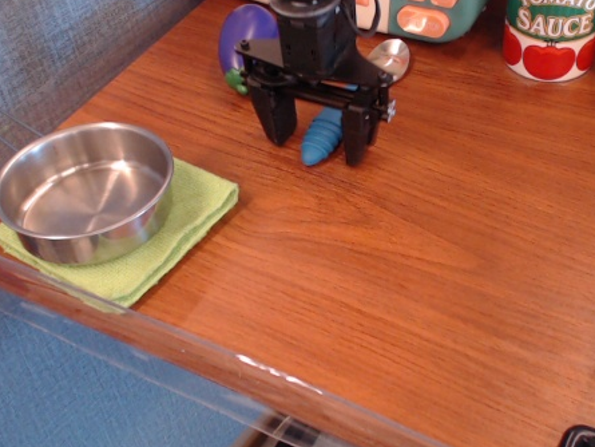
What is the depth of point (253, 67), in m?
0.50
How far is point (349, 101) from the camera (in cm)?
48.3
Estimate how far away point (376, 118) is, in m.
0.48
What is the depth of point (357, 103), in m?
0.48
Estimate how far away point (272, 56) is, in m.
0.48
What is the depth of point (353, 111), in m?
0.47
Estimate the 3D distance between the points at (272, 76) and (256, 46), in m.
0.02
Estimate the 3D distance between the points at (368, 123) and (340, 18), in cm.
6.3
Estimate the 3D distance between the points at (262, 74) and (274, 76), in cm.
0.8
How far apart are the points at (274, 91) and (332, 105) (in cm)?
3.8
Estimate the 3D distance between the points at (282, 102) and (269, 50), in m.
0.04
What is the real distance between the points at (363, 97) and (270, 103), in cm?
6.4
